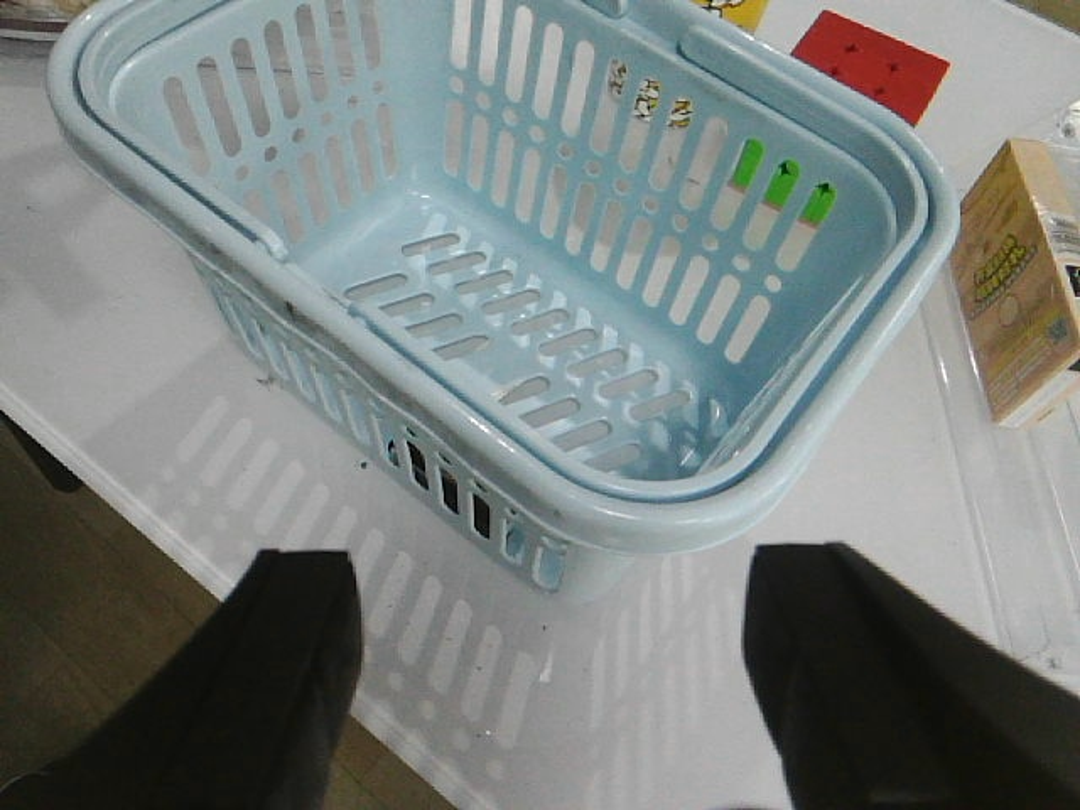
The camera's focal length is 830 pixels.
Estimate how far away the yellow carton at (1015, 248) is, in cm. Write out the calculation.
Physical size ≈ 17.1 cm
Endpoints: (1015, 140), (1015, 426)
Apparent size = 426 - 140 = 286 px
Distance from the camera = focal length · physical size / apparent size = 830 · 17.1 / 286 = 49.6 cm
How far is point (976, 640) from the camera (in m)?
0.09
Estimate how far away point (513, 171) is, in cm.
47.9
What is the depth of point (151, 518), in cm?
41.5
